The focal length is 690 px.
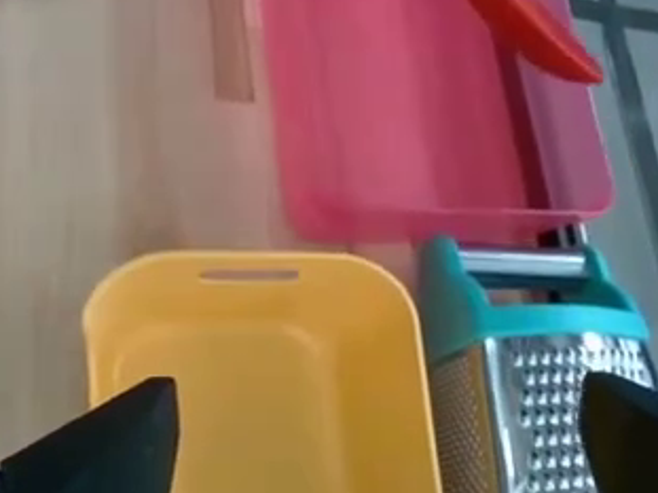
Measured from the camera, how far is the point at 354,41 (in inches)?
17.89

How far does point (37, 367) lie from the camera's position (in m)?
0.32

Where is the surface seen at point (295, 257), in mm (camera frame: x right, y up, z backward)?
(-14, -5, -297)

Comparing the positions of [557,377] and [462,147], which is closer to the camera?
[557,377]

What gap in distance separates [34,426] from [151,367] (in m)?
0.06

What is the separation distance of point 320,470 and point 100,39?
26.4 cm

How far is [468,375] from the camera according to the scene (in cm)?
32.1

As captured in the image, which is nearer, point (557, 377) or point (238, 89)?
point (557, 377)

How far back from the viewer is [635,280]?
1650 mm

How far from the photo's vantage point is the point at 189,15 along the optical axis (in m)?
0.42

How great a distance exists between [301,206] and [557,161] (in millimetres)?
165

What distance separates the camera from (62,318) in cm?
33.3

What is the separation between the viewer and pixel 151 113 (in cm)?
38.7

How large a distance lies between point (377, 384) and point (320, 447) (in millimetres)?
53

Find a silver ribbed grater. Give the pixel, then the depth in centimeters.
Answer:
(555, 489), 29.6 centimeters

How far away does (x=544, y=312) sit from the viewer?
13.06 inches

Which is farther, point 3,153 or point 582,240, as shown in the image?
point 582,240

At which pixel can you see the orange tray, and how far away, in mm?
(259,426), 346 mm

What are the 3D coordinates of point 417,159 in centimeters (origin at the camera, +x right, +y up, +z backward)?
(5.6, 5.4, -43.8)
